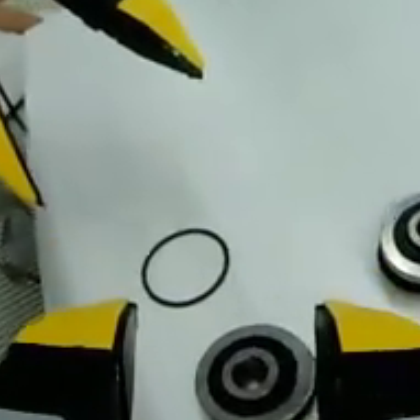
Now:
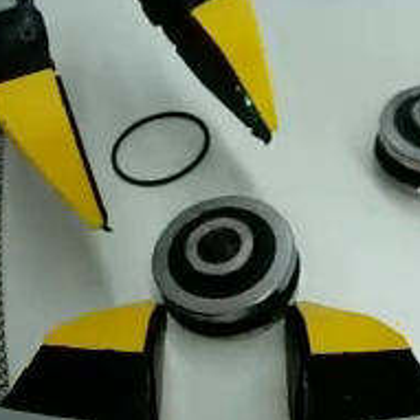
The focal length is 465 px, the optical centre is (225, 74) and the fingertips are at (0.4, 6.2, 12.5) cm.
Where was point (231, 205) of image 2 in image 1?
[257, 334]
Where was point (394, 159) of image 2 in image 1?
[396, 273]
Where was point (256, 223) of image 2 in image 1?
[279, 349]
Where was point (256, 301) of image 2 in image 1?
[284, 419]
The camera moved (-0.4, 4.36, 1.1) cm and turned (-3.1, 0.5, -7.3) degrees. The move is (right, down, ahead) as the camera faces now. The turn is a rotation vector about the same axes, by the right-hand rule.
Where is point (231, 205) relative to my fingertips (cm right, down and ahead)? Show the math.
Same point in image 1: (257, 334)
Lens distortion: too large to triangulate
Estimated depth ≈ 13.8 cm
Right of the camera = (x - centre x) * depth / focal length = (231 - 225) * 13.8 / 465 = 0.2 cm
Down from the camera = (y - centre y) * depth / focal length = (205 - 74) * 13.8 / 465 = 3.9 cm
From the fingertips = (right, down, depth) - fingertips = (0.2, 3.9, 13.8) - (0.4, 6.2, 12.5) = (-0.2, -2.3, 1.3) cm
Is that point where the fingertips would close? no
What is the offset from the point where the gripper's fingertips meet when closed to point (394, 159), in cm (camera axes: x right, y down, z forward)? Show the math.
Same point in image 1: (396, 273)
Lens distortion: too large to triangulate
Estimated depth ≈ 15.1 cm
Right of the camera ≈ 5.8 cm
Down from the camera ≈ 2.9 cm
From the fingertips = (right, down, depth) - fingertips = (5.8, 2.9, 15.1) - (0.4, 6.2, 12.5) = (5.4, -3.3, 2.6) cm
Is that point where the fingertips would close? no
